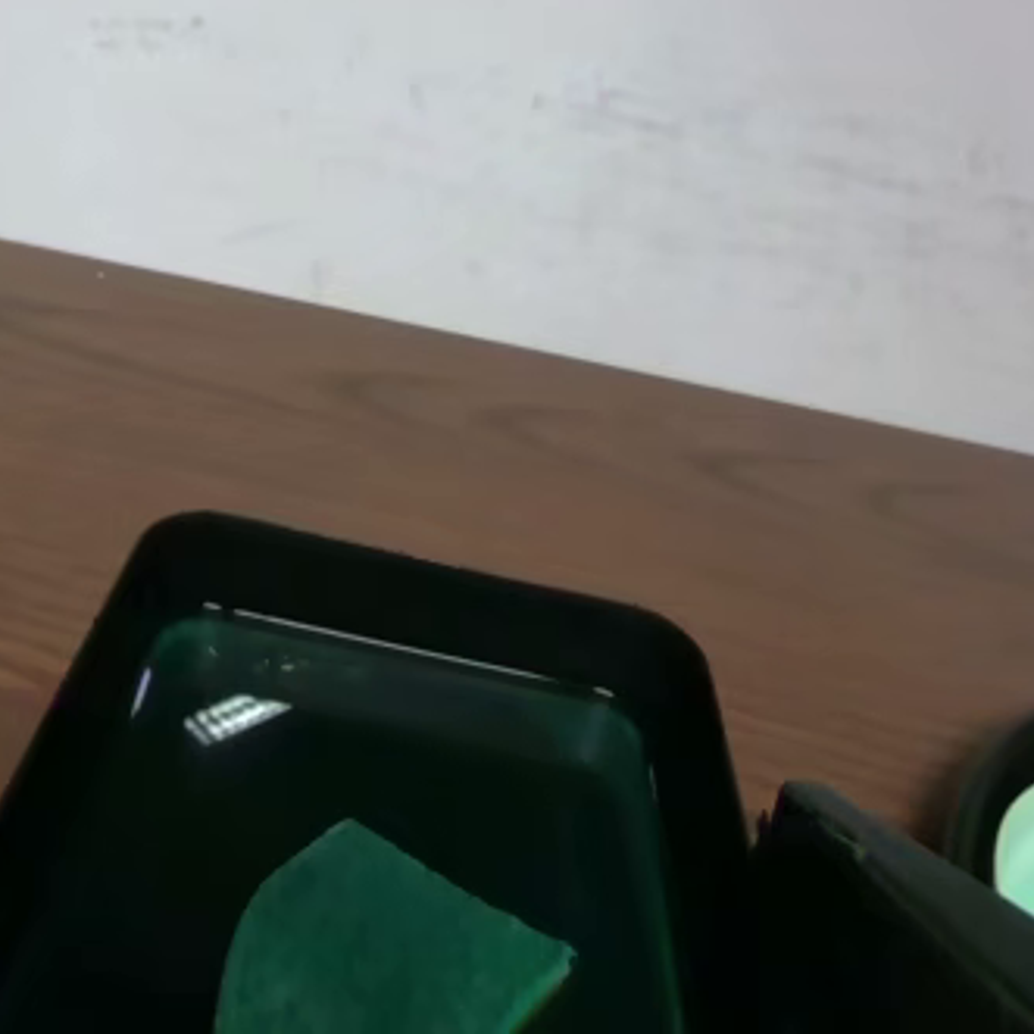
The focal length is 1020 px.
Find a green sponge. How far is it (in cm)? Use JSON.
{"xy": [385, 948], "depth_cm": 23.8}
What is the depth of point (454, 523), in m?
0.44
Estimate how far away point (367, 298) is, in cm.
62.3
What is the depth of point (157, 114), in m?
0.57
